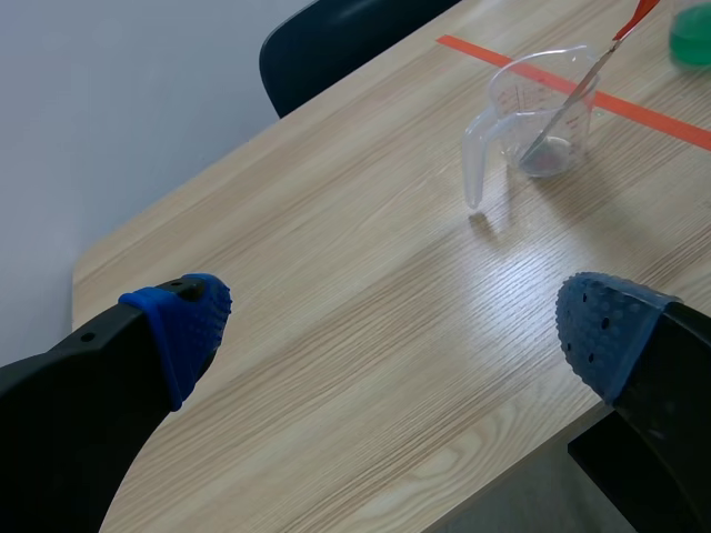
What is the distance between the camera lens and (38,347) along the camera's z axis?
0.59 meters

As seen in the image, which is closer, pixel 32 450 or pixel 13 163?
pixel 32 450

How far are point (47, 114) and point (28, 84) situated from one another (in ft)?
0.14

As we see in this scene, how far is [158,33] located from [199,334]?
0.97 m

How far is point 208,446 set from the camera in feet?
1.24

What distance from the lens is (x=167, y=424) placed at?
407 millimetres

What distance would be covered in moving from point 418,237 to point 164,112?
672mm

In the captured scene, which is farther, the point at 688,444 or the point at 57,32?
the point at 57,32

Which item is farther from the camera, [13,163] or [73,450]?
[13,163]

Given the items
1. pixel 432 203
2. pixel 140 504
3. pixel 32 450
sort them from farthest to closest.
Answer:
pixel 432 203 → pixel 140 504 → pixel 32 450

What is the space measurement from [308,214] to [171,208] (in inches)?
10.14

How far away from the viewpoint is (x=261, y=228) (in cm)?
53.8

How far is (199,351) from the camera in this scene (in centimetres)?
10.3

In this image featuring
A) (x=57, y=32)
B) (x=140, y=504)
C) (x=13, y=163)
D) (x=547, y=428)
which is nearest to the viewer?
(x=547, y=428)

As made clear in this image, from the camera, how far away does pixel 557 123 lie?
1.170 ft

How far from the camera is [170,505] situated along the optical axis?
355 mm

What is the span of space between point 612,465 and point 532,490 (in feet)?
1.71

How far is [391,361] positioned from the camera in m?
0.36

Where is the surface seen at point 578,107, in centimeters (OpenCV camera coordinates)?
(17.7, -13.6, 34.9)

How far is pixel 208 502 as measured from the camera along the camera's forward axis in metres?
0.34

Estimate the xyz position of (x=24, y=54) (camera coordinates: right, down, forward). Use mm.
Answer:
(-481, -318, 623)

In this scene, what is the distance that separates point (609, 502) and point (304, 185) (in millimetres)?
845

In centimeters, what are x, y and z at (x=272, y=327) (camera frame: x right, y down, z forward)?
(-8.5, 5.1, 43.3)
